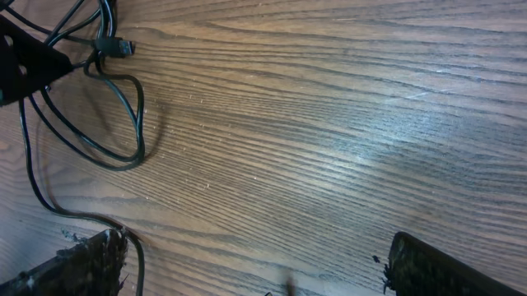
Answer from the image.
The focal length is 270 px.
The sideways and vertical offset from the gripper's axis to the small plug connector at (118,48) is 0.145 meters to the left and 0.051 meters up.
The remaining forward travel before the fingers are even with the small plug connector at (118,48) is 0.210 meters.
